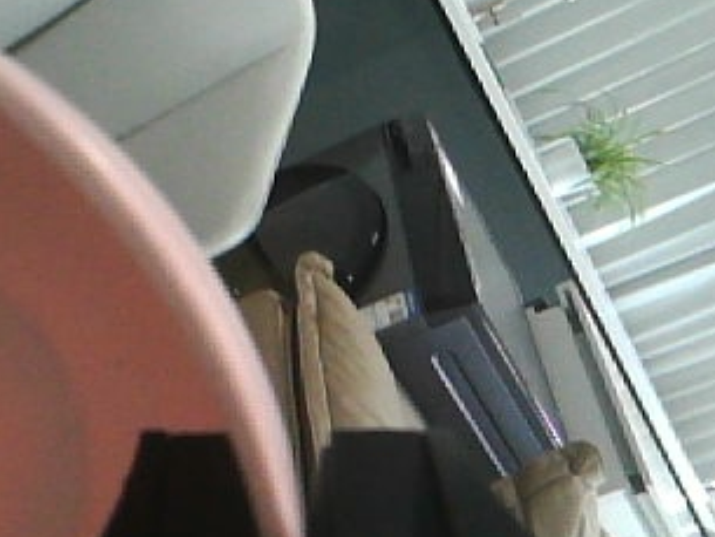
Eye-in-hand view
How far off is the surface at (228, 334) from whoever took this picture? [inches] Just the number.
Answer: 4.0
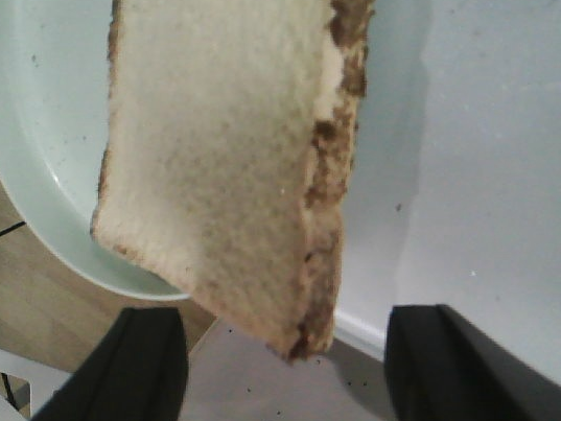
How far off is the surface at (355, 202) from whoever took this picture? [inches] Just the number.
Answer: 6.9
